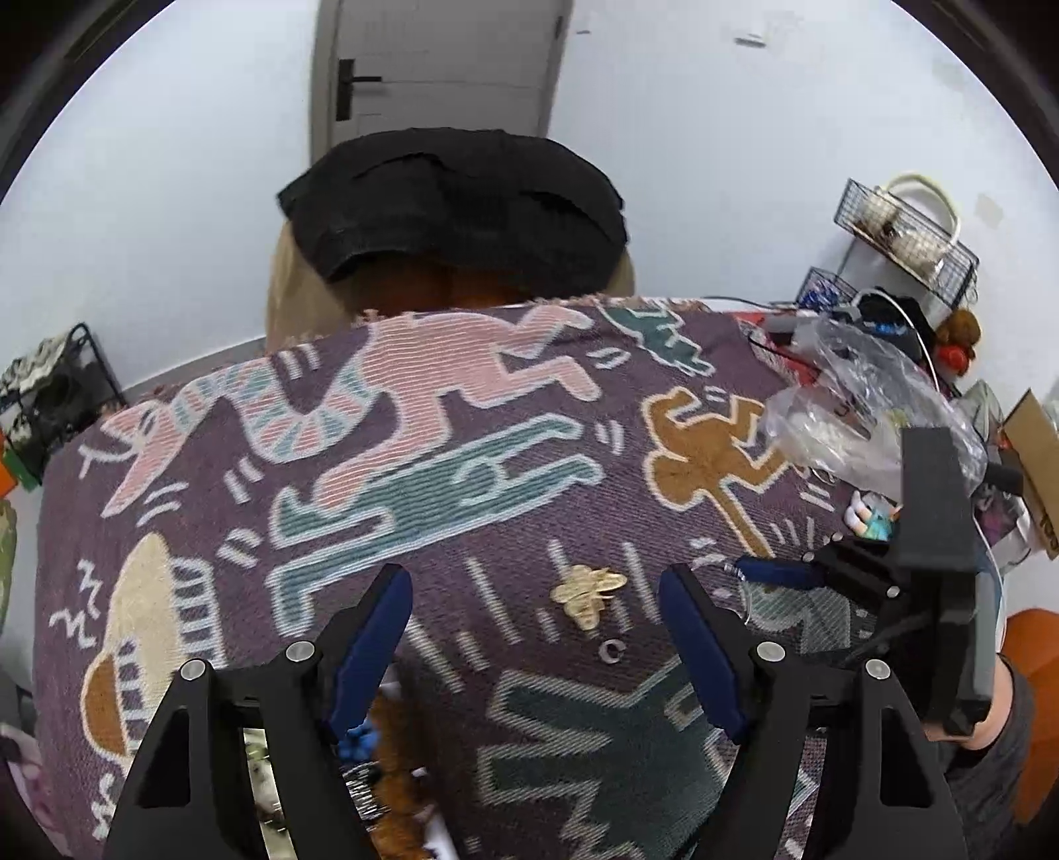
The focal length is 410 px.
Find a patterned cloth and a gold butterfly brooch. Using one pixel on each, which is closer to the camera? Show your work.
Patterned cloth: at (490, 452), depth: about 27.6 cm
Gold butterfly brooch: at (582, 595), depth: about 21.5 cm
Depths: 21.5 < 27.6
Answer: gold butterfly brooch
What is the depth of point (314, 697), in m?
0.063
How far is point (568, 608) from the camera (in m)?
0.211
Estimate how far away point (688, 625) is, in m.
0.095
